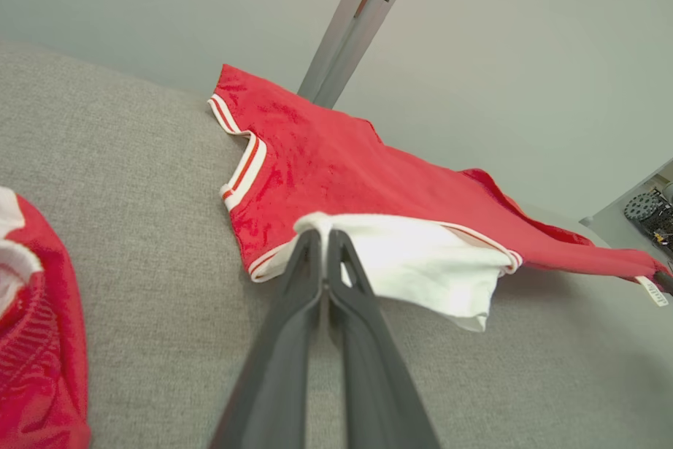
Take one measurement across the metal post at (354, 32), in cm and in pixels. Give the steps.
Real span ≈ 7.8 cm
Edges: (331, 18), (371, 42)
Apparent span = √((371 − 331)² + (42 − 18)²) = 47 px
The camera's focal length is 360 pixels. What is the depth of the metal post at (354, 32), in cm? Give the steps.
Distance = focal length × real span ÷ apparent span = 360 × 7.8 ÷ 47 = 59.7 cm
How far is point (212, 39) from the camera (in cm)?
55.7
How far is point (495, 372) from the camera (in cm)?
25.7
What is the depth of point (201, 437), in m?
0.15
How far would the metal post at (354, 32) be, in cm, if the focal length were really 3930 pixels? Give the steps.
Distance = focal length × real span ÷ apparent span = 3930 × 7.8 ÷ 47 = 652.2 cm
